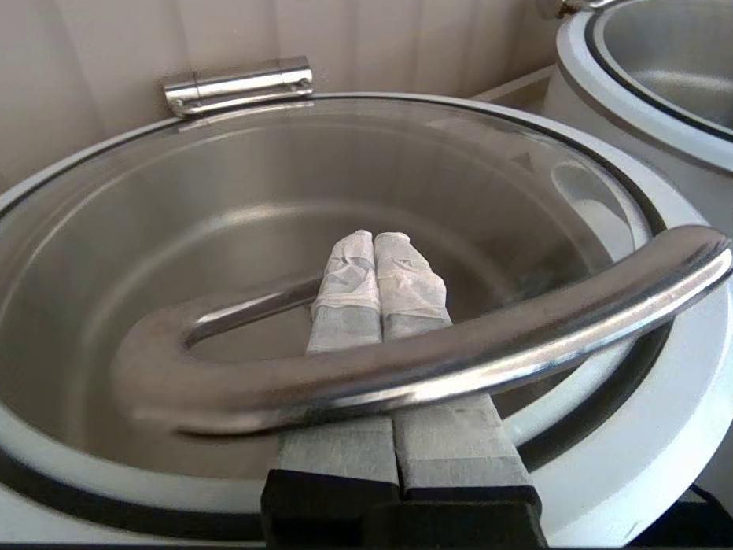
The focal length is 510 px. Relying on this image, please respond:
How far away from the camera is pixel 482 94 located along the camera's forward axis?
23.05 inches

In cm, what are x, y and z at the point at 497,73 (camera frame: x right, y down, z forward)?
(14.9, -23.1, 60.5)

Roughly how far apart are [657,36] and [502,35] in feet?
0.477

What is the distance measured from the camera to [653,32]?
51.0 cm

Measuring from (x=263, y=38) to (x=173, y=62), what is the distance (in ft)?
0.252

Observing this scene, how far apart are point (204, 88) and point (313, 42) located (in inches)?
4.68

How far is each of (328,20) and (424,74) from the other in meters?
0.137

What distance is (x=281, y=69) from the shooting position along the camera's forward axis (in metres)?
0.402

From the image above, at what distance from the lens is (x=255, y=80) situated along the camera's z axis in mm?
390

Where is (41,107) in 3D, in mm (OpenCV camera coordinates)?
(-231, -119, 351)

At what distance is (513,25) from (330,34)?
23.0 centimetres

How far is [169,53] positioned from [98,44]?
5.0 centimetres

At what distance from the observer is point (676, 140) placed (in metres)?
0.351

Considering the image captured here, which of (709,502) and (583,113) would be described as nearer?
(709,502)

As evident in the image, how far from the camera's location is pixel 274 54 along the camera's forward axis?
1.416ft

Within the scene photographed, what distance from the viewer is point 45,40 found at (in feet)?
1.083

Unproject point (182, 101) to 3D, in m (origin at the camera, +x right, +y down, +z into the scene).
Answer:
(-0.136, -0.128, 0.373)

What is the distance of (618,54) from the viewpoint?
0.489 m

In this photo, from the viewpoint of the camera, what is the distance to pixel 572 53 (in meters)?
0.429
